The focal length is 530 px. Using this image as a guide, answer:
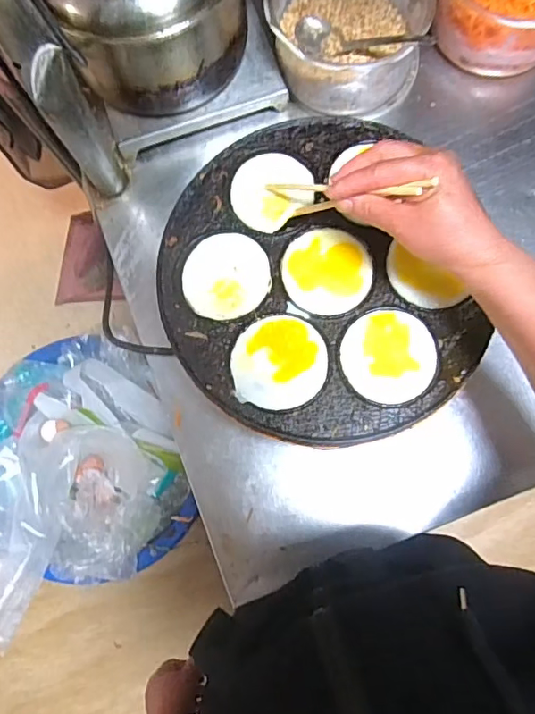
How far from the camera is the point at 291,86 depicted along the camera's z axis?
2.052 feet

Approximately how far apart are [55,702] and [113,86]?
53.12 inches

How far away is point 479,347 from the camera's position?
1.603 feet

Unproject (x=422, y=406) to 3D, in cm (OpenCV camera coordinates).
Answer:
(14.1, 4.5, 47.7)

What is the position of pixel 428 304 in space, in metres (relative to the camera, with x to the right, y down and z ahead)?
(0.151, -0.049, 0.492)

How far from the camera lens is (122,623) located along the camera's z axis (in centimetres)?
130.7

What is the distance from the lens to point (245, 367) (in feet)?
1.61

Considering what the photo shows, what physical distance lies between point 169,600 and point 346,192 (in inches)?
50.44

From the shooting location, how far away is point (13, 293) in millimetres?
1479

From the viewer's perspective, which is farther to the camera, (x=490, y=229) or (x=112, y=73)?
(x=112, y=73)

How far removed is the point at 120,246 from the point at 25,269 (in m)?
0.98

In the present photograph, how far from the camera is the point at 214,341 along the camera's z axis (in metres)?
0.50

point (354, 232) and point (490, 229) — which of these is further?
point (354, 232)

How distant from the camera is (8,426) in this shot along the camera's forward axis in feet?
3.08

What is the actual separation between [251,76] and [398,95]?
0.18 metres

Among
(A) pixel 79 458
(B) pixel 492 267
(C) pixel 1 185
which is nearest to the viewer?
(B) pixel 492 267

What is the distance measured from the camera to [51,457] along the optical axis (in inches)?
34.88

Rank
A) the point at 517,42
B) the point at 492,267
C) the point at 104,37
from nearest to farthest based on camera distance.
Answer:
the point at 492,267 < the point at 104,37 < the point at 517,42

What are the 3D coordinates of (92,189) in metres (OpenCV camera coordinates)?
(-0.208, -0.199, 0.637)

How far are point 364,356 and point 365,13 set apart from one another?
42.4 cm

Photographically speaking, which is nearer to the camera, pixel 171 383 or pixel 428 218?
pixel 428 218

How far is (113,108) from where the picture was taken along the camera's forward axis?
627 millimetres

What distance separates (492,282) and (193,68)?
15.40 inches
